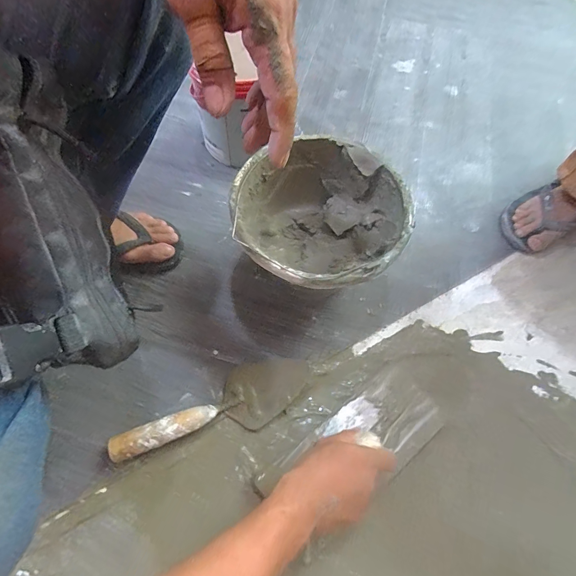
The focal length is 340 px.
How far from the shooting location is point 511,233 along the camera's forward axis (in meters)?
0.672

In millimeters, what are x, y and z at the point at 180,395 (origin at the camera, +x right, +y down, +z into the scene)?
(-159, 157, 514)

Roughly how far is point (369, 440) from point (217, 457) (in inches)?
8.44

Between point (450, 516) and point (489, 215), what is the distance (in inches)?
21.05

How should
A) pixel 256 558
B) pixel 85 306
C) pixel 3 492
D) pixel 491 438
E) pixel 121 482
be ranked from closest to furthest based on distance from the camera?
pixel 3 492
pixel 85 306
pixel 256 558
pixel 121 482
pixel 491 438

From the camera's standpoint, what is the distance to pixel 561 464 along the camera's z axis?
513mm

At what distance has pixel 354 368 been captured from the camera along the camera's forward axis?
55.7 centimetres

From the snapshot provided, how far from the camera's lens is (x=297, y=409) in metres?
0.518

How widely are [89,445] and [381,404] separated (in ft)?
1.355

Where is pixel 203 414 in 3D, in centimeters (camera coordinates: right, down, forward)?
(-11.5, 17.0, 47.2)

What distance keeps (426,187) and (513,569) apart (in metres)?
0.629

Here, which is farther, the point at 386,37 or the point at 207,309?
the point at 386,37

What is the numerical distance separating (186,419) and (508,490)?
1.481 feet

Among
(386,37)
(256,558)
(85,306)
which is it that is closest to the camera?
(85,306)

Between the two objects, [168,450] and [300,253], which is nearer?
[168,450]

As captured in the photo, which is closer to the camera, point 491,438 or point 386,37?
point 491,438

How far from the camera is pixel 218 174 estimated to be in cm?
70.4

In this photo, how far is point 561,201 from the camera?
64.5cm

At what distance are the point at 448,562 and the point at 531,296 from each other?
1.448 feet

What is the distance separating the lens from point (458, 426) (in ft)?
1.697

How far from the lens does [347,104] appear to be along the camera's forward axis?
825 millimetres

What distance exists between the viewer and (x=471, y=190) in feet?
2.353

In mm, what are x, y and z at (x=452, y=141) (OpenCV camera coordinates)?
(377, -338, 779)
